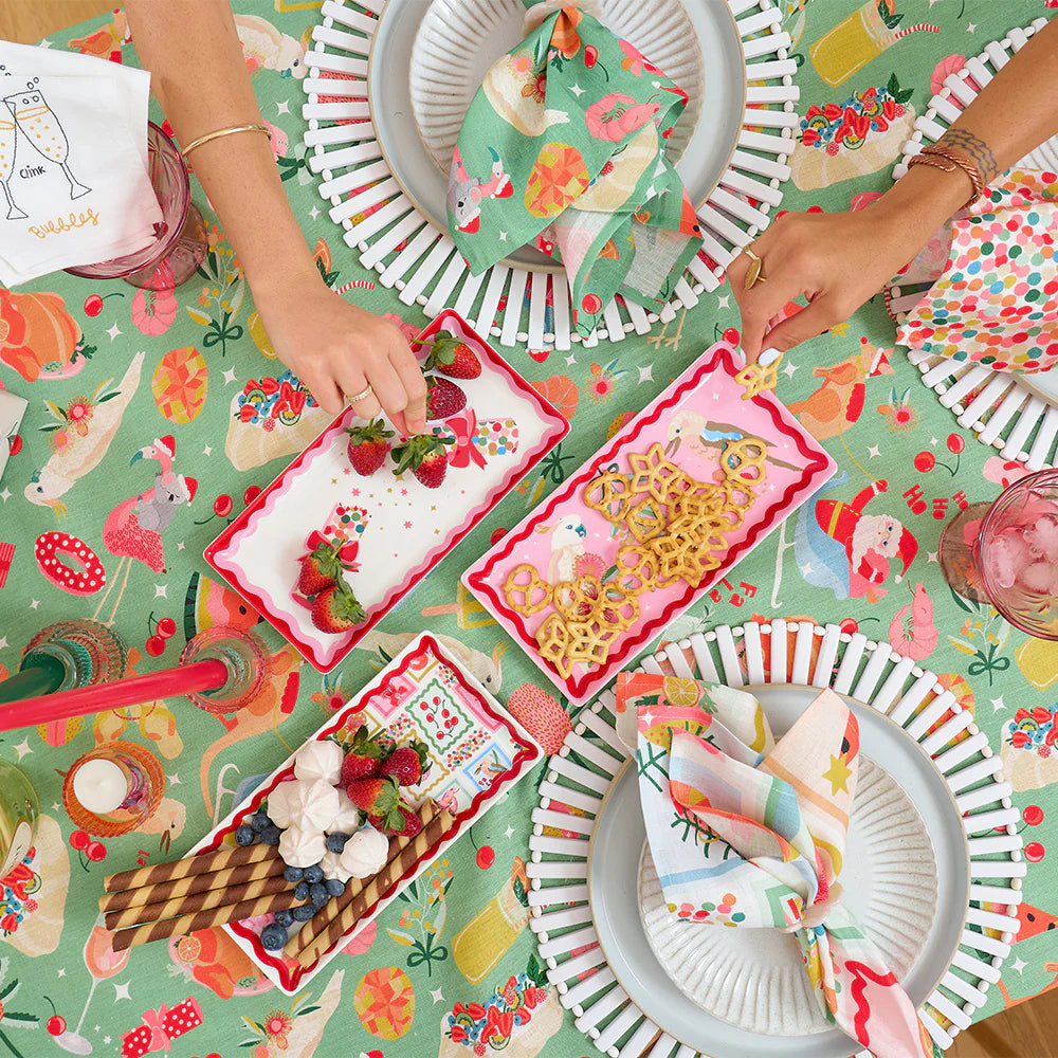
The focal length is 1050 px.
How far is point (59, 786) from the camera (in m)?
0.79
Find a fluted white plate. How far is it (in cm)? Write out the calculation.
Pixel: (777, 954)
Edges: (683, 992), (931, 846)
Size in pixels = √((931 - 683)² + (992 - 846)²) = 288 px
True size ≈ 20.4 cm
Depth = focal length · true size / size in pixels = 1050 · 20.4 / 288 = 74.4 cm
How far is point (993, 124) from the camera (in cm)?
69.9
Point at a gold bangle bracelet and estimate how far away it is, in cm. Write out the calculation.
Pixel: (224, 132)
Edges: (180, 151), (266, 125)
Size in pixels = √((266 - 180)² + (151 - 125)²) = 90 px
True size ≈ 5.9 cm
Depth = focal length · true size / size in pixels = 1050 · 5.9 / 90 = 68.8 cm
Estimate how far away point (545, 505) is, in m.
0.78
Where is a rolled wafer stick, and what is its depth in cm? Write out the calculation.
Pixel: (202, 920)
Edges: (111, 942), (302, 901)
Size in pixels = √((302 - 111)² + (942 - 901)²) = 195 px
True size ≈ 13.8 cm
Depth = focal length · true size / size in pixels = 1050 · 13.8 / 195 = 74.3 cm
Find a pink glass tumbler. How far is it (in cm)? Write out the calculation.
Pixel: (170, 230)
Edges: (145, 285), (179, 151)
Size in pixels = √((179 - 145)² + (285 - 151)²) = 138 px
True size ≈ 9.9 cm
Depth = focal length · true size / size in pixels = 1050 · 9.9 / 138 = 75.3 cm
